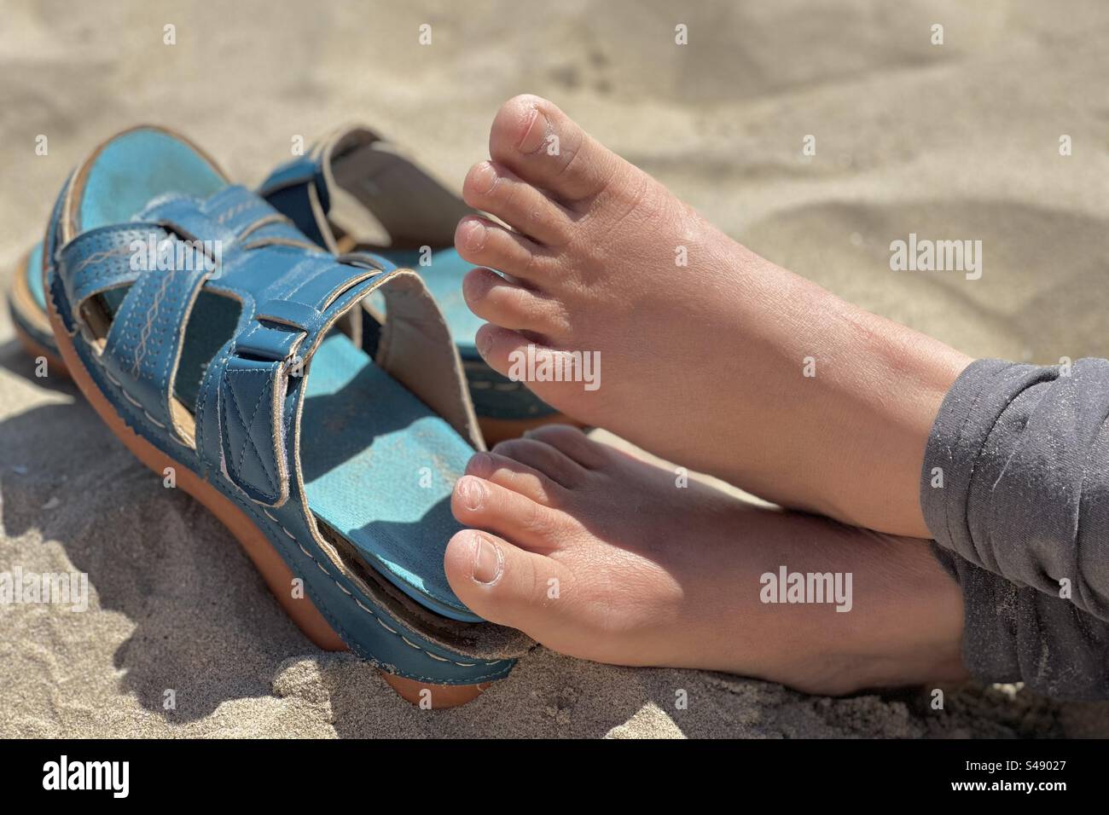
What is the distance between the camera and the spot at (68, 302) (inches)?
21.3 inches.
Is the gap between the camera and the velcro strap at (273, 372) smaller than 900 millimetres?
Yes.
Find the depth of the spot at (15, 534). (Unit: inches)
21.2 inches.
